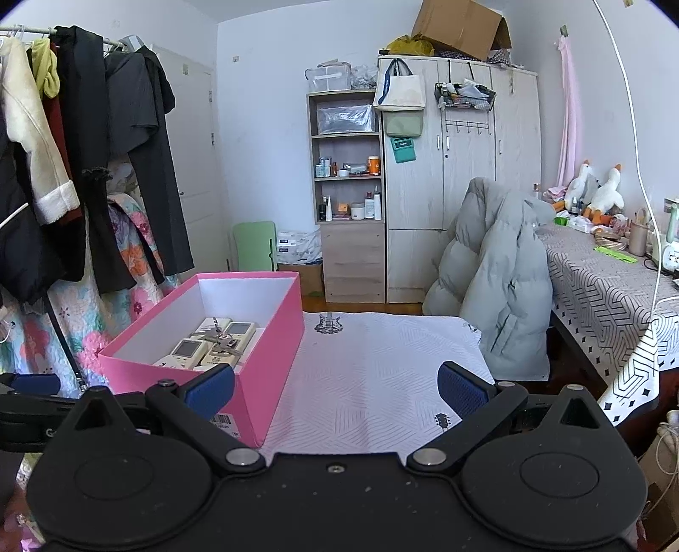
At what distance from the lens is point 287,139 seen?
2233 millimetres

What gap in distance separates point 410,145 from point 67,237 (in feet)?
6.277

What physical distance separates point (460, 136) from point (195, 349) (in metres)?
2.020

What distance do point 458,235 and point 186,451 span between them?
1.176 meters

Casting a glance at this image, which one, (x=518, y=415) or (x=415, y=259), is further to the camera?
(x=415, y=259)

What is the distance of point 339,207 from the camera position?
226.2cm

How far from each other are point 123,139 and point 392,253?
1.805 meters

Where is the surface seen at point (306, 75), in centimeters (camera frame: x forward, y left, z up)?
(184.7, 20.6, 155.5)

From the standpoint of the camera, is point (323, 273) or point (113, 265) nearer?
point (113, 265)

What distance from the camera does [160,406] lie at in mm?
73

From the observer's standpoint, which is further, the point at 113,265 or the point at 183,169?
the point at 183,169

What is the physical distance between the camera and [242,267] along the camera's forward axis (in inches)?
109.25

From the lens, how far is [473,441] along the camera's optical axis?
0.060 m

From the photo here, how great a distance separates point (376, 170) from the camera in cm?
209.8

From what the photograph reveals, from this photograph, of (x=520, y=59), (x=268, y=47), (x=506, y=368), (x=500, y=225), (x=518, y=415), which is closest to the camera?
(x=518, y=415)

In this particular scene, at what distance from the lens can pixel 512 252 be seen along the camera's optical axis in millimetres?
804

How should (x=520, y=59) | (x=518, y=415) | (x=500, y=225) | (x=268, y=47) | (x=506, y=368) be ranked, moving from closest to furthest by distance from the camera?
(x=518, y=415)
(x=500, y=225)
(x=506, y=368)
(x=520, y=59)
(x=268, y=47)

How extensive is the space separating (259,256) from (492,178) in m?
1.988

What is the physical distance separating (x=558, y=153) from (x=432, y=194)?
95.2 centimetres

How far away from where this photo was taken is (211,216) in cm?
235.8

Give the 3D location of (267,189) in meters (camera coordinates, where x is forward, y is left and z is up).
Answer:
(2.449, 0.557, 0.865)

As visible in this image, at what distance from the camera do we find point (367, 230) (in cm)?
217.5

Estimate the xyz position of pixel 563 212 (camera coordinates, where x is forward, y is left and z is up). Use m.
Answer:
(1.308, -1.205, 0.435)
